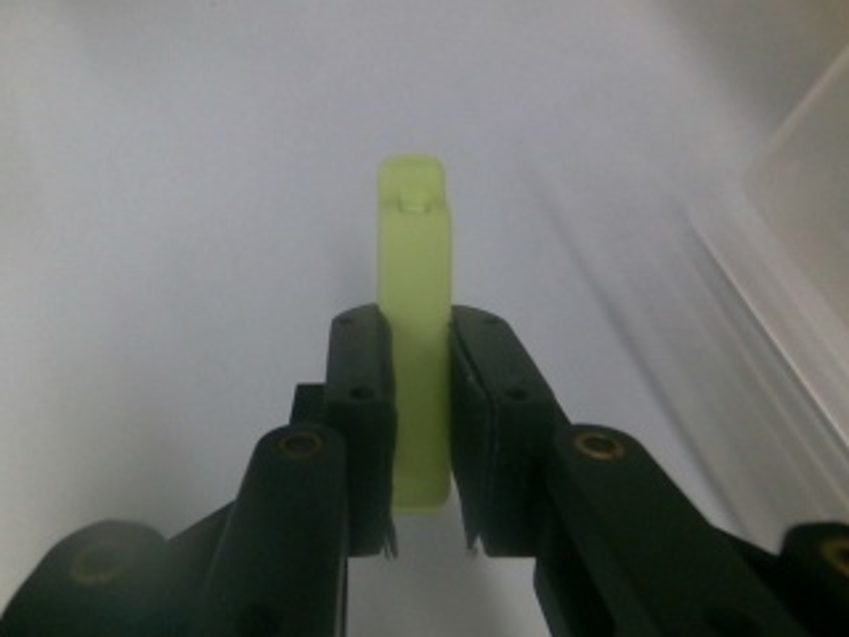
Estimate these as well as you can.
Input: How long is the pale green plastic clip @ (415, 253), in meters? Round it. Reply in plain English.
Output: Looks like 0.06 m.
